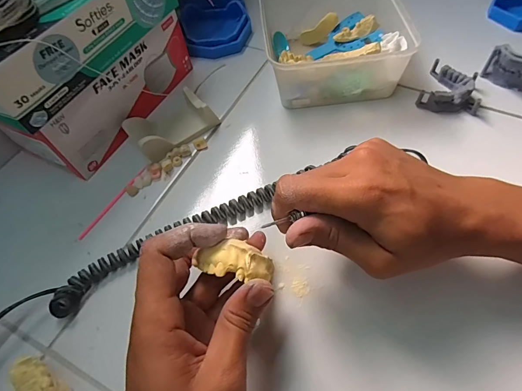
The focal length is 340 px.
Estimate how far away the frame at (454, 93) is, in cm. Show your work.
Endpoints: (419, 93), (476, 113)
Real size ≈ 7.1 cm
Size in the image = √((476 - 419)² + (113 - 93)²) = 60 px
Depth = focal length · real size / size in the image = 340 · 7.1 / 60 = 40.2 cm
